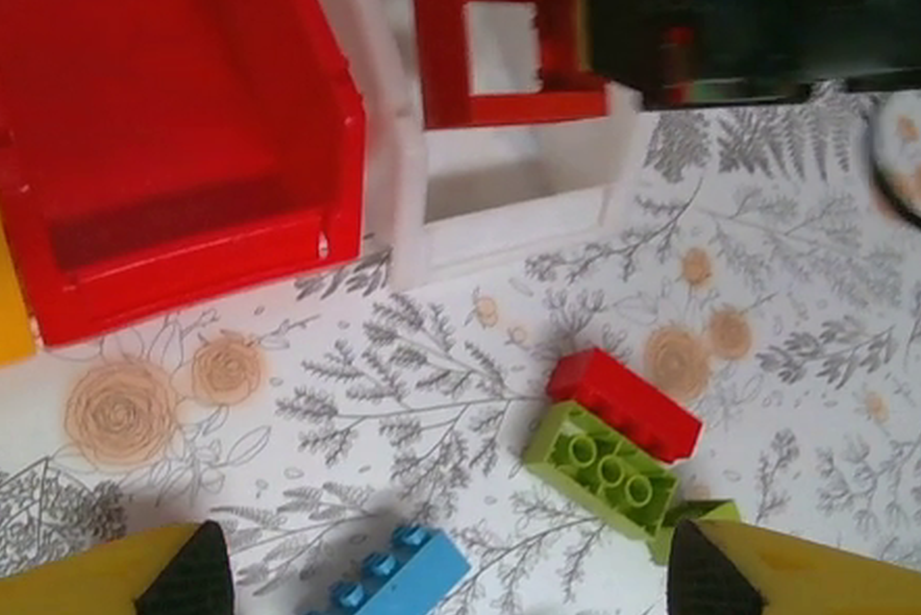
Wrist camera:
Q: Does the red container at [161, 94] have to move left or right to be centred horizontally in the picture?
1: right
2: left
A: 1
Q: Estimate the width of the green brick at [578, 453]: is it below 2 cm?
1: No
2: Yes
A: 1
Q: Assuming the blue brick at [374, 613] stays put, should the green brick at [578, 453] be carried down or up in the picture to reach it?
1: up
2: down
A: 2
